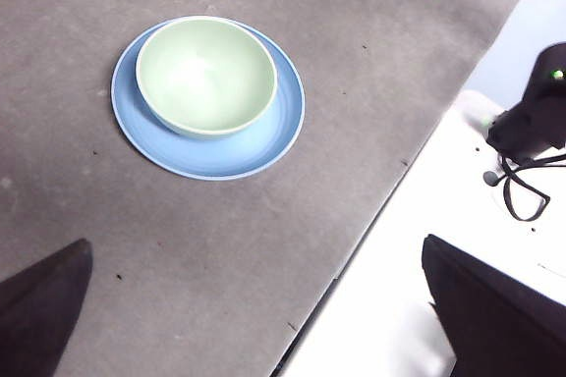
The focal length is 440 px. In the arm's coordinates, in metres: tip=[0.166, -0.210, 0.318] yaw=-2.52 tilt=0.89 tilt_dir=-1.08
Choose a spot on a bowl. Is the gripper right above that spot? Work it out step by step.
Bowl: pixel (206, 75)
Going straight down, the gripper lands at: (206, 351)
Gap right in the picture ~ -0.016 m
Gap up in the picture ~ 0.273 m
Picture right, in the arm's axes = (cos(yaw), sin(yaw)) = (cos(-2.52), sin(-2.52)) = (-0.813, -0.582)
Picture up, in the arm's axes = (-sin(yaw), cos(yaw)) = (0.582, -0.813)
Move = gap right * picture right + gap up * picture up = -0.016 * (-0.813, -0.582) + 0.273 * (0.582, -0.813) = (0.172, -0.213) m
Target = tip + move = (0.166, -0.210) + (0.172, -0.213) = (0.338, -0.423) m
Distance to move = sqrt(0.172**2 + (-0.213)**2) = 0.274 m
Lined up (within 0.02 m)? 0.274 >= 0.02, so no
